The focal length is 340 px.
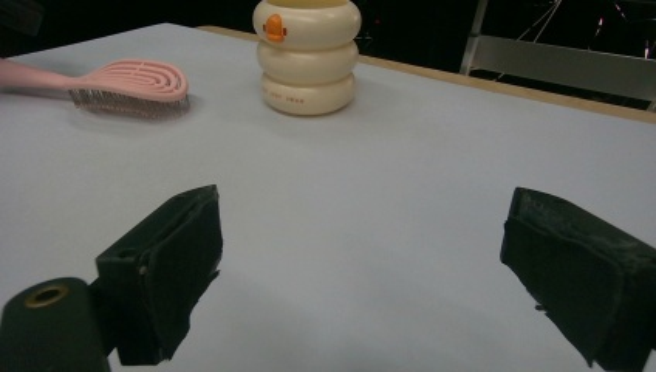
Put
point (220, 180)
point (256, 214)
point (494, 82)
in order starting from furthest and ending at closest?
point (494, 82)
point (220, 180)
point (256, 214)

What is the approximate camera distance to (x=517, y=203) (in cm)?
8.3

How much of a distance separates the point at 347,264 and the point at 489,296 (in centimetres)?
7.9

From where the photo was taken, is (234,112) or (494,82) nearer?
(234,112)

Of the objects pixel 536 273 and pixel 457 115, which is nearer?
pixel 536 273

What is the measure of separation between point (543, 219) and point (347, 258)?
13.5cm

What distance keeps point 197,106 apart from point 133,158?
0.342 feet

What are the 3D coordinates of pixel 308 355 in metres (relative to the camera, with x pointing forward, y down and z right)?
(0.155, 0.078, -0.009)

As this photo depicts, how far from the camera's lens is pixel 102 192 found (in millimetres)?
243

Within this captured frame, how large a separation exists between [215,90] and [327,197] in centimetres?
23.0

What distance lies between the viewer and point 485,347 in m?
0.158

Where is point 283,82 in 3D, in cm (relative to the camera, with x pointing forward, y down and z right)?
(32.3, -9.8, -4.2)

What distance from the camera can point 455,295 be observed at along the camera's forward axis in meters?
0.181

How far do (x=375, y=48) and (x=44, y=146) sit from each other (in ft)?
6.362

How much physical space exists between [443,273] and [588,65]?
168.7 cm

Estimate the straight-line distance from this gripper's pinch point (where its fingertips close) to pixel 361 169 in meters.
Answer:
0.161

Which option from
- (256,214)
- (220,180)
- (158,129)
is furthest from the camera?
(158,129)

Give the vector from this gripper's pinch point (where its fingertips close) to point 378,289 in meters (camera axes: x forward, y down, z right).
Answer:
(0.071, 0.050, 0.019)

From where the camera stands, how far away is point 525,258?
3.17 inches

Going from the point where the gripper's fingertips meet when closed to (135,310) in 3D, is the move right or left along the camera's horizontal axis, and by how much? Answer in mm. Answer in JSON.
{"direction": "left", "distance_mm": 44}

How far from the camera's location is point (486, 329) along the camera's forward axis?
166 mm

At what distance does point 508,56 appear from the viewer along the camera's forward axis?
1539 mm

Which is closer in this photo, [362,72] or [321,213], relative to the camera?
[321,213]

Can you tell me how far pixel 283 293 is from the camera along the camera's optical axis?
180 mm

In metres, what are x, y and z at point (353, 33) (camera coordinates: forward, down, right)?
(0.312, -0.141, 0.024)

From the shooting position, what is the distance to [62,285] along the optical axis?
0.061 metres

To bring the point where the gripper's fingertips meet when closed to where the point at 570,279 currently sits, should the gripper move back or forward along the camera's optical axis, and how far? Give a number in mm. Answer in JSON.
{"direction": "back", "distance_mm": 44}
